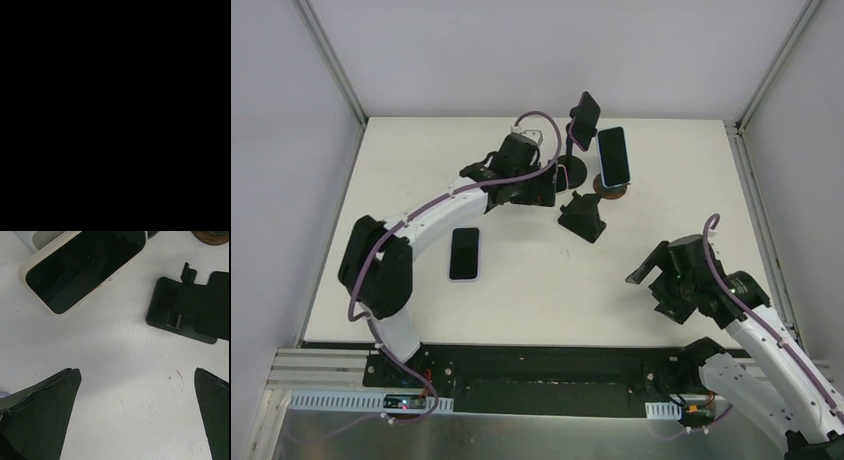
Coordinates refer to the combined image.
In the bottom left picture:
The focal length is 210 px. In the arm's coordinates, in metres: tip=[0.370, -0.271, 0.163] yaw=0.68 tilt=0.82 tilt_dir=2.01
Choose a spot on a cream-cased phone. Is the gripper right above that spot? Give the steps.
Cream-cased phone: at (85, 264)
Spot straight below the gripper: (111, 352)
Offset right in the image ≈ -0.034 m
Offset up in the image ≈ 0.102 m
Image right, in the arm's axes = (cos(yaw), sin(yaw)) = (cos(0.68), sin(0.68)) = (0.778, 0.629)
Image up, in the arm's axes = (-sin(yaw), cos(yaw)) = (-0.629, 0.778)
Move = offset right × image right + offset up × image up = -0.034 × (0.778, 0.629) + 0.102 × (-0.629, 0.778) = (-0.091, 0.058) m
New position = tip + move = (0.370, -0.271) + (-0.091, 0.058) = (0.279, -0.213) m
Distance to move = √((-0.091)² + 0.058²) = 0.108 m
Lined up (within 0.02 m)? 0.108 ≥ 0.02, so no
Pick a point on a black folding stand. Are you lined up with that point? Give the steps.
Black folding stand: at (215, 307)
Spot straight below the gripper: (111, 352)
Offset right in the image ≈ 0.091 m
Offset up in the image ≈ 0.052 m
Image right, in the arm's axes = (cos(yaw), sin(yaw)) = (cos(0.68), sin(0.68)) = (0.778, 0.629)
Image up, in the arm's axes = (-sin(yaw), cos(yaw)) = (-0.629, 0.778)
Move = offset right × image right + offset up × image up = 0.091 × (0.778, 0.629) + 0.052 × (-0.629, 0.778) = (0.038, 0.098) m
New position = tip + move = (0.370, -0.271) + (0.038, 0.098) = (0.408, -0.173) m
Distance to move = √(0.038² + 0.098²) = 0.105 m
Lined up (within 0.02 m)? 0.105 ≥ 0.02, so no
